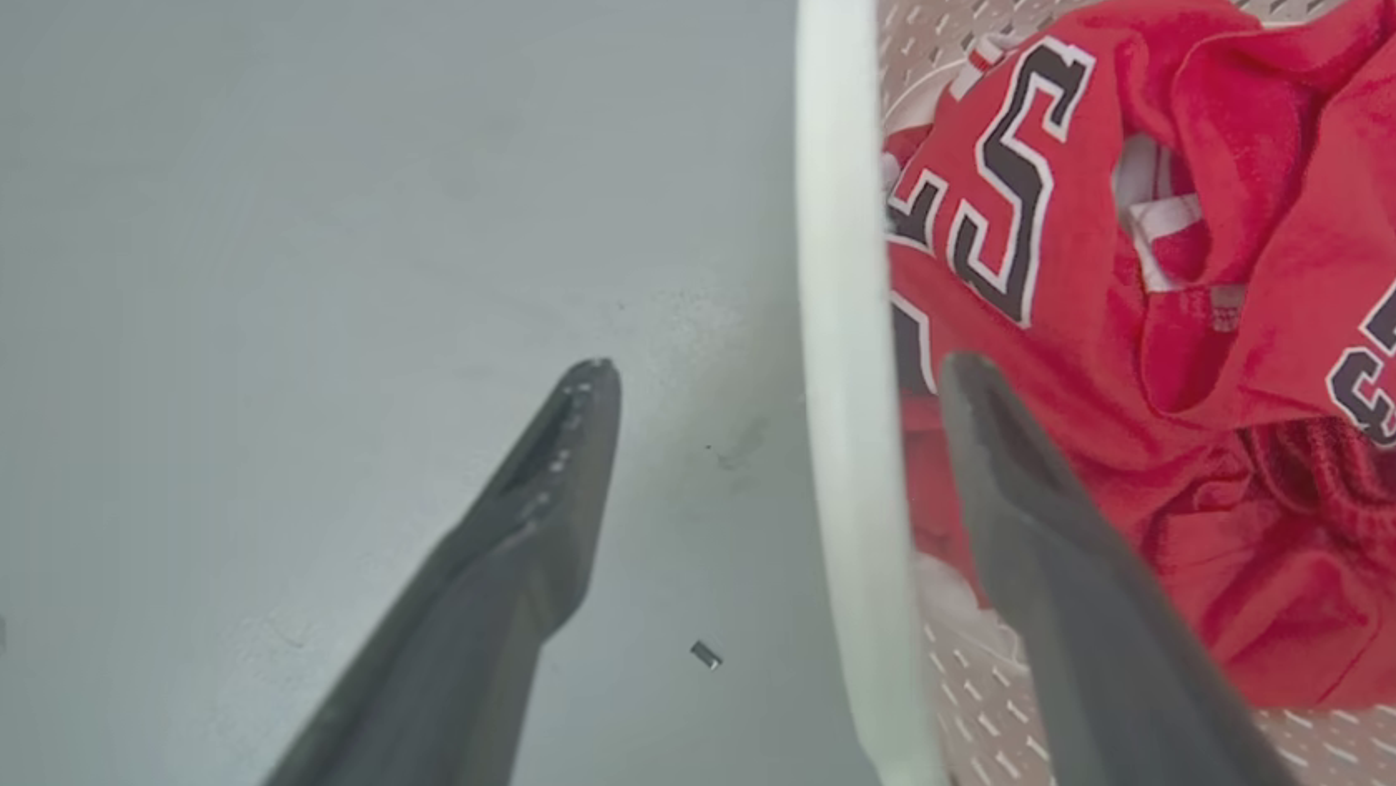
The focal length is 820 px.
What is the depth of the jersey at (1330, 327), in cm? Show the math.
Real size ≈ 17.9 cm
Opposite edges: (1321, 19), (1343, 705)
Size in the image = √((1343 − 1321)² + (705 − 19)²) = 686 px
Distance = focal length × real size / size in the image = 820 × 17.9 / 686 = 21.4 cm
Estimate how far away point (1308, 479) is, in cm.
21.8
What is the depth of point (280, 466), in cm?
28.1
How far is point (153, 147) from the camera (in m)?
0.294
